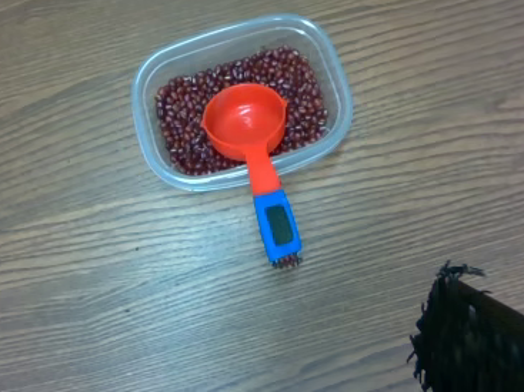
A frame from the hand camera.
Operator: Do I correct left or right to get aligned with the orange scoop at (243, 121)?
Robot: The orange scoop at (243, 121)? right.
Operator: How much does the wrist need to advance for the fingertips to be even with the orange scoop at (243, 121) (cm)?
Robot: Approx. 28.0 centimeters.
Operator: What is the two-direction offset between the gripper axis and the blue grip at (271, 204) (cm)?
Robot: Move the gripper 4.4 centimeters to the right and 9.8 centimeters down.
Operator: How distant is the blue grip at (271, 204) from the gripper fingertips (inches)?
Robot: Close to 8.5 inches.
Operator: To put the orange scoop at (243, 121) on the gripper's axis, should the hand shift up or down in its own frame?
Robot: It's down in the gripper's frame.
